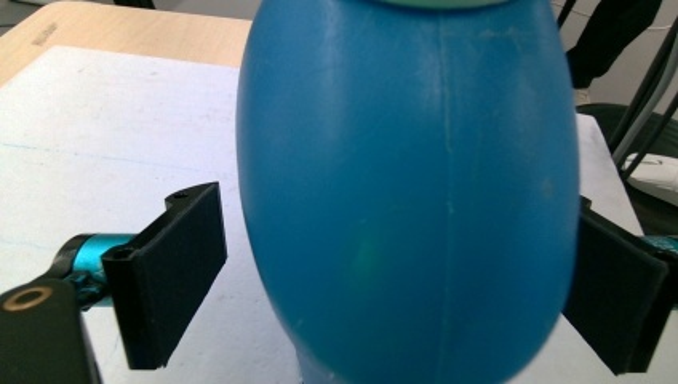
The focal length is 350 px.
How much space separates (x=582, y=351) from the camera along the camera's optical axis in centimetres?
18.1

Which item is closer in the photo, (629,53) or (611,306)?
(611,306)

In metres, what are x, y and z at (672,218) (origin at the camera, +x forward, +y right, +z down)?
(0.417, 0.403, 0.032)

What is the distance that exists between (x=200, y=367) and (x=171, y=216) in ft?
0.421

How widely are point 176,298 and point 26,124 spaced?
0.296 meters

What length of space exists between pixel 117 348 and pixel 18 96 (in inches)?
9.73

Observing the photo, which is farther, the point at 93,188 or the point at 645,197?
the point at 645,197

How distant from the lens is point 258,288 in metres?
0.197

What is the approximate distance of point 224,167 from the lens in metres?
0.248

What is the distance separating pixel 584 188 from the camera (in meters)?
0.247

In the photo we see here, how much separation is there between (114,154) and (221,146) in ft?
0.253

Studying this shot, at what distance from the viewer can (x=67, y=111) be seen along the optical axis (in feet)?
0.912

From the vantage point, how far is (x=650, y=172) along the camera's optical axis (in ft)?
1.388

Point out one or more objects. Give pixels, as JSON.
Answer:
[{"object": "bottle", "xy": [408, 192]}]

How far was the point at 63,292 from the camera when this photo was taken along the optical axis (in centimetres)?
5.6

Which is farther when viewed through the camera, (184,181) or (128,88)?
(128,88)

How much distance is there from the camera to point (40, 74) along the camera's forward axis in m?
0.305

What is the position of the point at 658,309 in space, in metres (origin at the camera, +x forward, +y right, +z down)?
(0.066, 0.061, 0.022)
